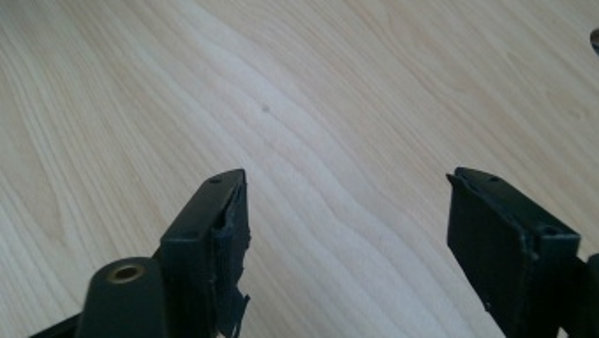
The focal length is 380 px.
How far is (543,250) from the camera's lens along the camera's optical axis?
0.066 m

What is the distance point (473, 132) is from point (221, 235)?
0.659ft

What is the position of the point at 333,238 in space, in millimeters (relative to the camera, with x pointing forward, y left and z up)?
(185, -17, -34)

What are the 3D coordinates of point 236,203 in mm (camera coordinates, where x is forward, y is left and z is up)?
(88, 14, -8)

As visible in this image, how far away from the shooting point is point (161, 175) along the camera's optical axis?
0.602 ft

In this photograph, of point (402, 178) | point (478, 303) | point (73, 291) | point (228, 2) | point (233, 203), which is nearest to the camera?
point (233, 203)

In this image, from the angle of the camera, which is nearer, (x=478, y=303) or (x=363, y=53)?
(x=478, y=303)

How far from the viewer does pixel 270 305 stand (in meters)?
0.167

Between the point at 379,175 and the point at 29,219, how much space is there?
0.164 meters

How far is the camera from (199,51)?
0.220m

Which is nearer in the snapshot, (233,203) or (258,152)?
(233,203)

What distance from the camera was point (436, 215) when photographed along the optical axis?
20.1 cm

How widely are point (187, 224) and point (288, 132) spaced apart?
5.40 inches

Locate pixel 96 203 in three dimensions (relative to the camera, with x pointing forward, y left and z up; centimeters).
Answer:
(17.2, 9.0, -1.5)

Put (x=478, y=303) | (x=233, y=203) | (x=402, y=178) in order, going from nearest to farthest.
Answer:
(x=233, y=203) → (x=478, y=303) → (x=402, y=178)

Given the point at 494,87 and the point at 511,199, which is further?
the point at 494,87

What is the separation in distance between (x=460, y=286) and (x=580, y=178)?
118 millimetres

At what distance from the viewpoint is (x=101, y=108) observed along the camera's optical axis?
0.193 m

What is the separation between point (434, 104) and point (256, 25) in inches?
4.74

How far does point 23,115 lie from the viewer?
0.606ft

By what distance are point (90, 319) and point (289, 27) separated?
0.216m

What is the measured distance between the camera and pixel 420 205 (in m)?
0.202

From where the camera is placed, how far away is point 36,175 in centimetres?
17.3
